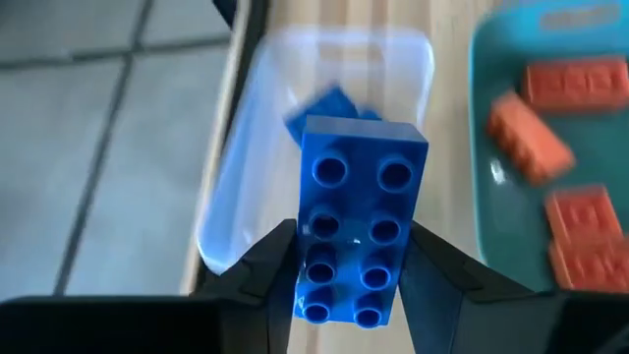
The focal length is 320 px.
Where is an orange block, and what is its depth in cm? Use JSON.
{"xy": [543, 156], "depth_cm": 22.2}
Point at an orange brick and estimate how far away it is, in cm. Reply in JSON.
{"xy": [584, 221], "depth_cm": 21.2}
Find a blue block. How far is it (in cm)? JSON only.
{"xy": [364, 155], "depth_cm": 8.0}
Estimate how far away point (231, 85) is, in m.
0.349
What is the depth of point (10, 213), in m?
1.630
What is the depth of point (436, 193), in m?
0.267
